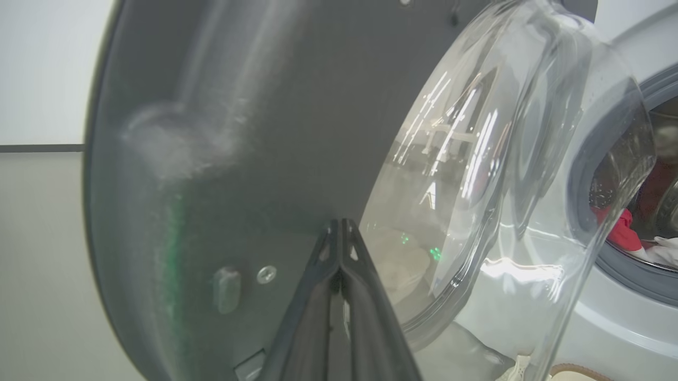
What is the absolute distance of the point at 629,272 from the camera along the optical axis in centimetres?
37.8

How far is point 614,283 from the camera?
39.4cm

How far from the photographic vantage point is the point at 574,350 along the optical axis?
0.459m

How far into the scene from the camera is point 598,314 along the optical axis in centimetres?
41.4
